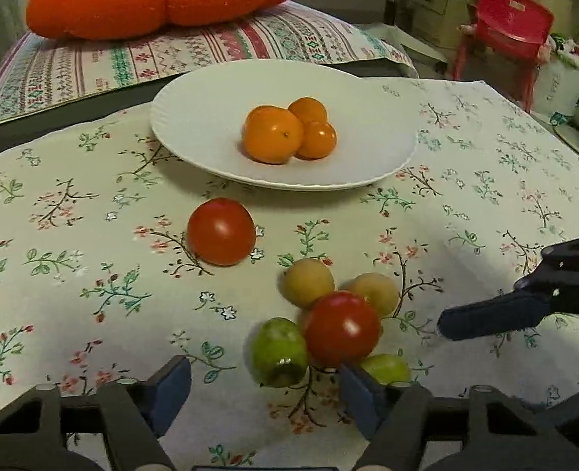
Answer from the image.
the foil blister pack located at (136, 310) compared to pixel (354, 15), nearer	No foil blister pack visible
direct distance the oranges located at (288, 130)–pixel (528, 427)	9.4 in
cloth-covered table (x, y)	(24, 246)
